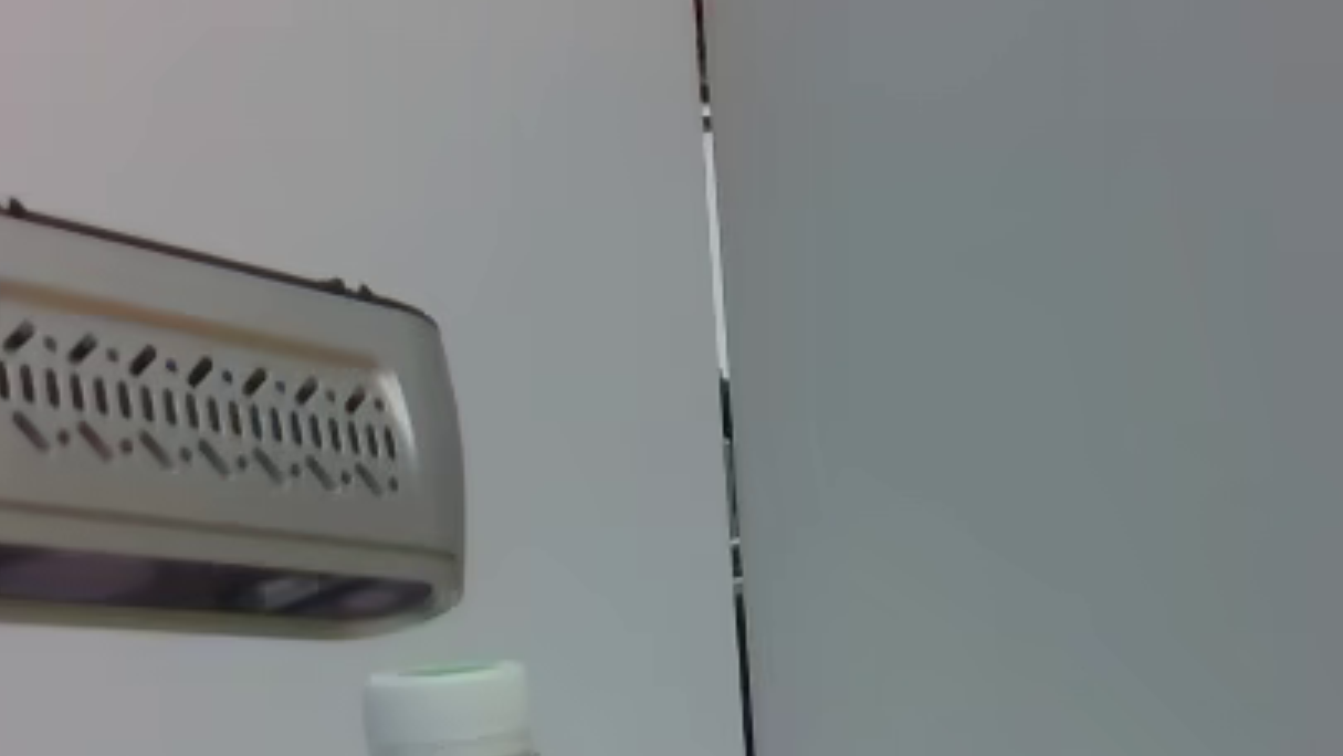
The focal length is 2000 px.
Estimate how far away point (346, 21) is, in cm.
80.3
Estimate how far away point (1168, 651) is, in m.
0.683
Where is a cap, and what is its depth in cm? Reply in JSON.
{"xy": [469, 711], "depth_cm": 38.0}
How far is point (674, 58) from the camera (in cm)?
87.6
